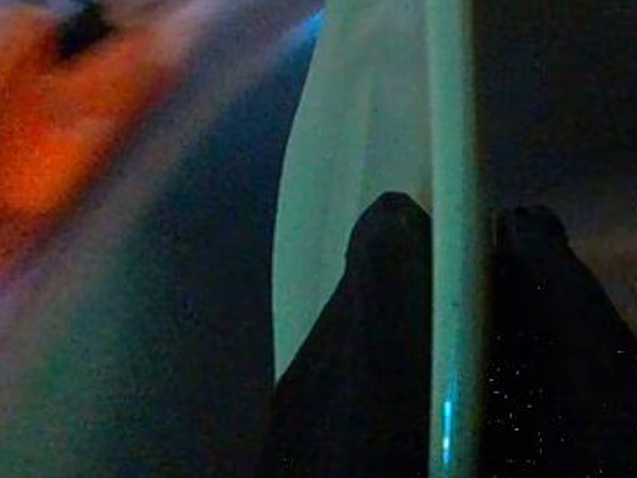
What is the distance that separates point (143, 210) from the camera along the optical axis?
0.316 metres

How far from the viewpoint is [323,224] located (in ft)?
0.612

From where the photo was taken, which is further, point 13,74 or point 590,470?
point 13,74

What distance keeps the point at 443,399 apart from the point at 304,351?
0.59 inches

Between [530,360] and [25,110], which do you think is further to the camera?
[25,110]

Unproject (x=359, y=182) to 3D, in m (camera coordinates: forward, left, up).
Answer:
(0.164, -0.010, 0.013)

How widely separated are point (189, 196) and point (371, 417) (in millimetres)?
270

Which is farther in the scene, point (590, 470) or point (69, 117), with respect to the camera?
point (69, 117)

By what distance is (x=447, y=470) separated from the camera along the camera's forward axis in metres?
0.064

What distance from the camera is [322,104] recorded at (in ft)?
0.623

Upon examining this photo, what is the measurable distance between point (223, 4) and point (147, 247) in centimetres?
16.8

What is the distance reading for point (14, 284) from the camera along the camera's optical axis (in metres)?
0.321

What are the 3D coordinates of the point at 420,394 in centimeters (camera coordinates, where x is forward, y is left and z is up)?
(6.6, -1.0, -1.4)

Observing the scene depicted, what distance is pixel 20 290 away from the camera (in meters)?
0.316

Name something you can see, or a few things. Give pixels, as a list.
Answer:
- green plate (397,104)

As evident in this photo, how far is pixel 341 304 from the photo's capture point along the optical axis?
74 millimetres

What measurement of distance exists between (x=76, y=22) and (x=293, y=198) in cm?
29.9

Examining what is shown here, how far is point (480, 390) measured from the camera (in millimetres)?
68
